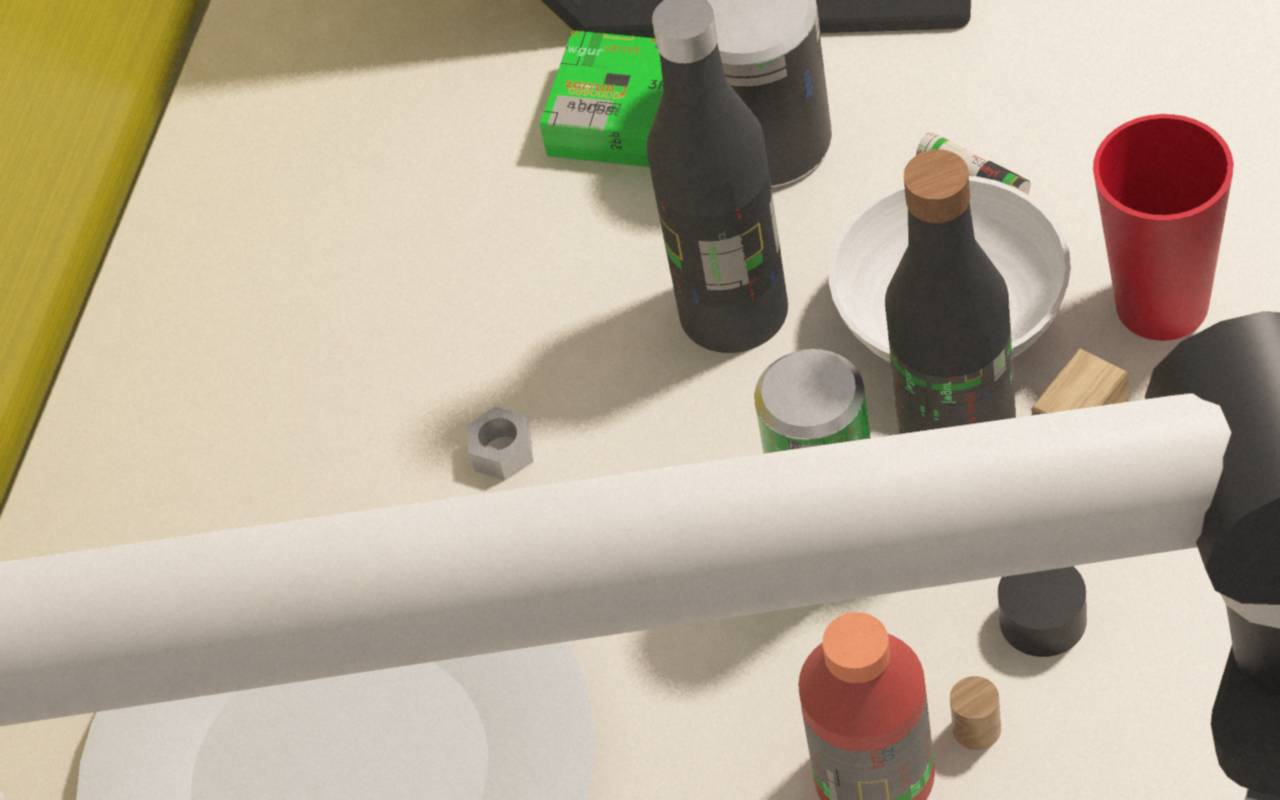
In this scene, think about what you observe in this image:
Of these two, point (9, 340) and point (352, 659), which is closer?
point (352, 659)

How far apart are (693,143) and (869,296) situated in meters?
0.168

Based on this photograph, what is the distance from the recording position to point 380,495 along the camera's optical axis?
1657 millimetres

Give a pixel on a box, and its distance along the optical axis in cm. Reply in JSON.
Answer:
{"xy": [603, 99], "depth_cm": 176.4}

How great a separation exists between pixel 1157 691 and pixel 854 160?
381 millimetres

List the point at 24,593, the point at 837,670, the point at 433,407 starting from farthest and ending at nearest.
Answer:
the point at 433,407
the point at 837,670
the point at 24,593

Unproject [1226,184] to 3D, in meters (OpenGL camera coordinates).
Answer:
(0.293, 0.108, -1.562)

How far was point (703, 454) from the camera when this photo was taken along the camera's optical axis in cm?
164.5

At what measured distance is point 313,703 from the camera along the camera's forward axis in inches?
62.20

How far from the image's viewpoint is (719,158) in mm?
1564

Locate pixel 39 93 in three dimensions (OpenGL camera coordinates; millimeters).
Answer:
(-326, 167, -1700)

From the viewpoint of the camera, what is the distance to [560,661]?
156.3cm

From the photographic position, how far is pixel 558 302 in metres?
1.719

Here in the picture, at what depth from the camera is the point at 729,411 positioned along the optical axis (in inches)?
65.33

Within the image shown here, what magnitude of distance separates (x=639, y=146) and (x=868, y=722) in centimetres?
44.7

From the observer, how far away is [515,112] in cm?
180.7

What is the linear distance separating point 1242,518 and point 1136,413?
0.055 meters

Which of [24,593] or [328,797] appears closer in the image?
[24,593]
